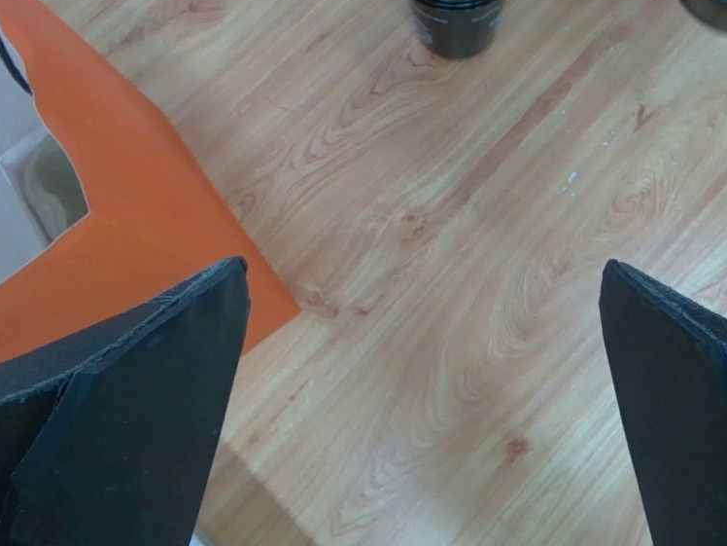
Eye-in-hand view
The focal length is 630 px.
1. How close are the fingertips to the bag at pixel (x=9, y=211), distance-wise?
40.6 centimetres
